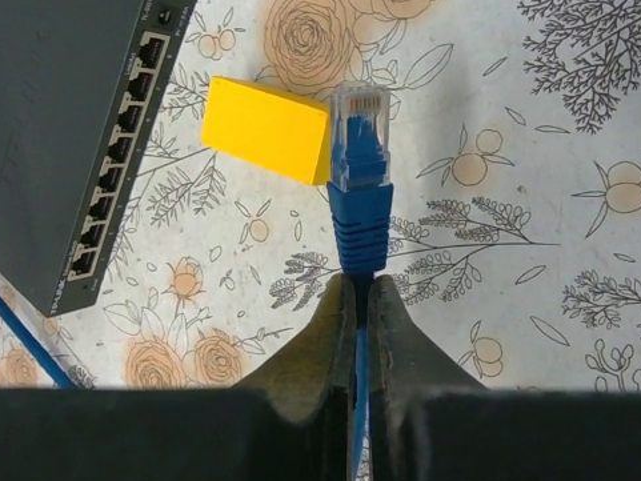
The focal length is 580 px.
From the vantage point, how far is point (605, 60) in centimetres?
15.7

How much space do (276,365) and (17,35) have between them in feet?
0.76

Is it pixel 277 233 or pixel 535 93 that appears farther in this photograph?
pixel 277 233

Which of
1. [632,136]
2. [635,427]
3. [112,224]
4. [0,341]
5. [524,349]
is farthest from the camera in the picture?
[0,341]

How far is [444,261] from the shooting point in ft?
0.63

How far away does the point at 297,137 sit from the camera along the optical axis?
18.7cm

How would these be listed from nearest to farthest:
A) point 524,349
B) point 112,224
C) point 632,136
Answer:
point 632,136
point 524,349
point 112,224

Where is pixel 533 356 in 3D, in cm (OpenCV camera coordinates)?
(6.8, 3.7, 18.1)

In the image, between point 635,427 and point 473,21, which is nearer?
point 635,427

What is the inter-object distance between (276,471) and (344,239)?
0.303 feet

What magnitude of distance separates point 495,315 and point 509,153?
0.172 ft

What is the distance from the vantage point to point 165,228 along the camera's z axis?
0.26 metres

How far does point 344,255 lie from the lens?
13.3cm

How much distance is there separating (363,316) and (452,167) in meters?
0.09

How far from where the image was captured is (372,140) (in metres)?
0.12

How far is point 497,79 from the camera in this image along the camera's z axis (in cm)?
17.4

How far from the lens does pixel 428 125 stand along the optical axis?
188 mm

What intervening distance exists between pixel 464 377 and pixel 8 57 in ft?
0.84

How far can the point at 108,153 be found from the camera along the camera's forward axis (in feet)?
0.81

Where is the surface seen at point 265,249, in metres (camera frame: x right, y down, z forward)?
(-0.021, 0.004, 0.231)

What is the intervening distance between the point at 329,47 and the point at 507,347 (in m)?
0.12

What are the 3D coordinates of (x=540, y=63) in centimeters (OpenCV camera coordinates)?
(6.6, -5.3, 16.6)
